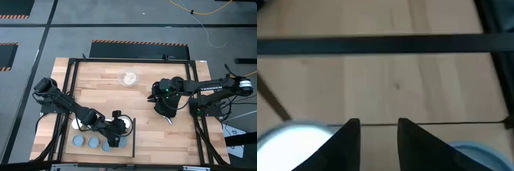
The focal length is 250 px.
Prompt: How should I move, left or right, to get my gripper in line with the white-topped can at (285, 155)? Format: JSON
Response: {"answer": "left"}

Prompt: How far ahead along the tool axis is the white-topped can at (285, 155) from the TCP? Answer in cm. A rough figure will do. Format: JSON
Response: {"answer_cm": 2}

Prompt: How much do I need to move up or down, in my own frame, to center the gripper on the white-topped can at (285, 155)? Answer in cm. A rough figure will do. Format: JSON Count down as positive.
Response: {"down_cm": 3}

